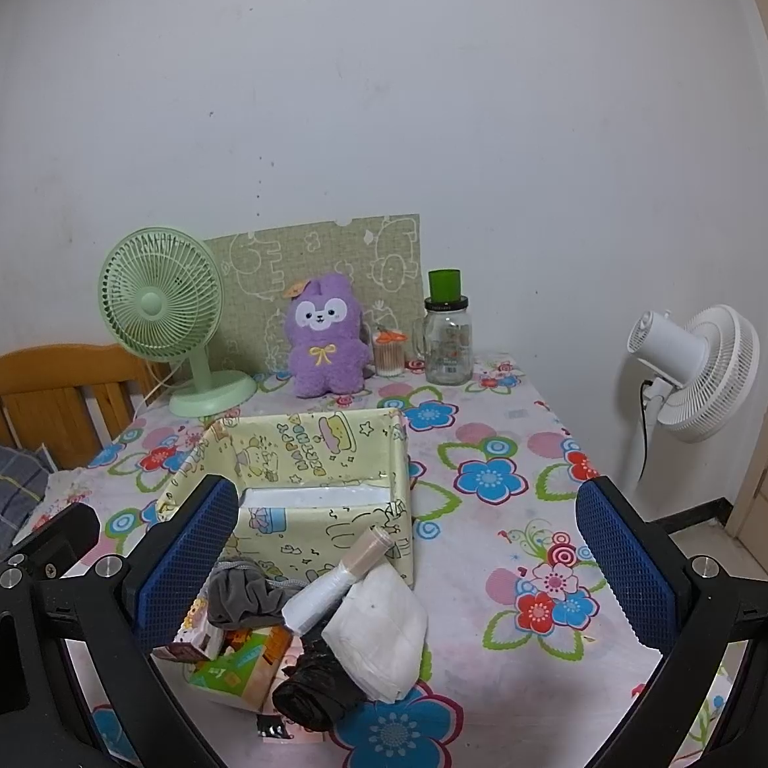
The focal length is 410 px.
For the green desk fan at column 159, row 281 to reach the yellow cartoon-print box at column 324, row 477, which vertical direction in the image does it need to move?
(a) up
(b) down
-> (b) down
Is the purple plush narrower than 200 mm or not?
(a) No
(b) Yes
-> (b) Yes
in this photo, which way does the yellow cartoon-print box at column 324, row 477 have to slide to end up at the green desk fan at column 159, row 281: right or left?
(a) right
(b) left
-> (b) left
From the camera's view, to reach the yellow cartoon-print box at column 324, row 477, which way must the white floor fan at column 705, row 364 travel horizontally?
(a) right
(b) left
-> (b) left
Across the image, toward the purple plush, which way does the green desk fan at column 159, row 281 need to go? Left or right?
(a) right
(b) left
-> (a) right
